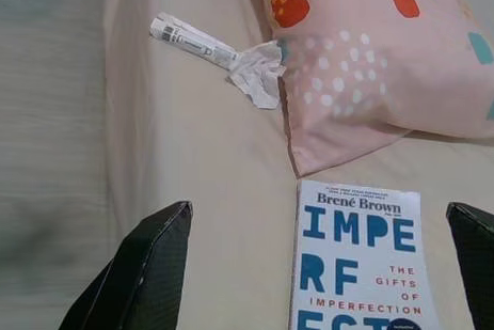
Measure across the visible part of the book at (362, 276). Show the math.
Physical size ≈ 15.0 cm
Endpoints: (294, 271), (429, 281)
Apparent size = √((429 − 294)² + (281 − 271)²) = 135 px
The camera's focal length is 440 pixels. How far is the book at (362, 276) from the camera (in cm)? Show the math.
Distance = focal length × physical size / apparent size = 440 × 15.0 / 135 = 48.9 cm
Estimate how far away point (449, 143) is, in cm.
69.8
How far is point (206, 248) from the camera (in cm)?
45.0
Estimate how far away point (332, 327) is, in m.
0.443
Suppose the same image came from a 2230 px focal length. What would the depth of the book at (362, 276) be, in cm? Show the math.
Distance = focal length × physical size / apparent size = 2230 × 15.0 / 135 = 247.8 cm
